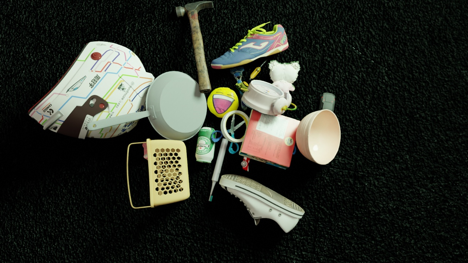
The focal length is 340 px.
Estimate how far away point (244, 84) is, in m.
1.008
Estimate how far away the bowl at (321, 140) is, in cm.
93.3
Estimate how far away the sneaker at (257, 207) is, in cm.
93.3
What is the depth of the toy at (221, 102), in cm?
100.9
